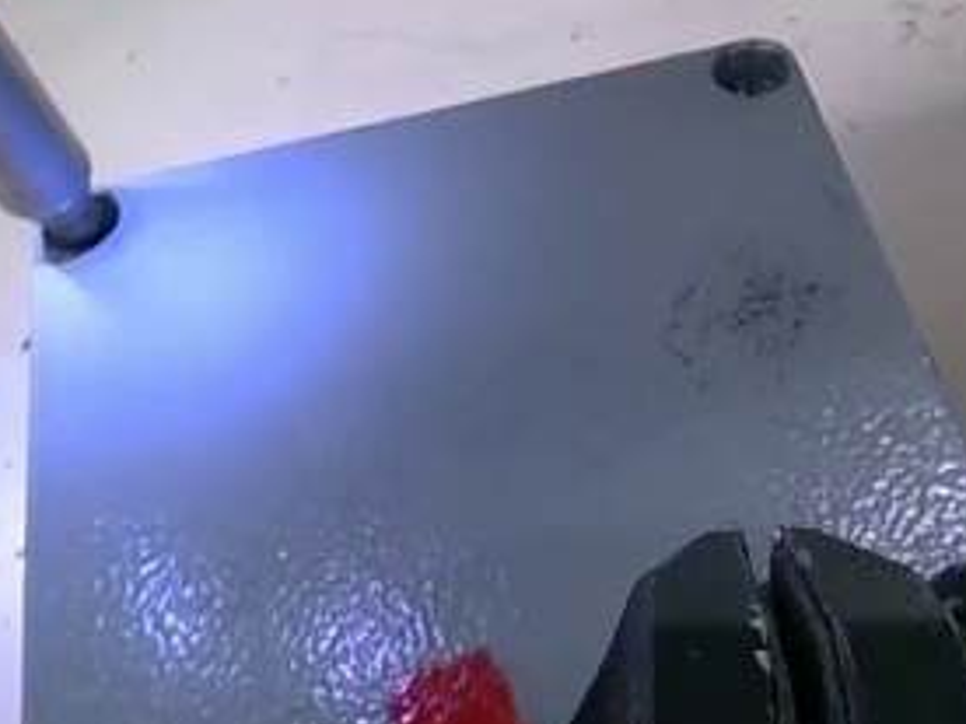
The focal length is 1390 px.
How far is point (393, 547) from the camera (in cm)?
11.0
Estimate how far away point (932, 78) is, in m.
0.21
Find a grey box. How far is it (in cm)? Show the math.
Position in the image: (390, 389)
Opposite edges: (26, 715), (908, 320)
Size in the image = √((908 - 26)² + (715 - 320)²) = 966 px
Real size ≈ 7.7 cm
Distance from the camera = focal length · real size / size in the image = 1390 · 7.7 / 966 = 11.1 cm
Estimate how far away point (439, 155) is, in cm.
13.4
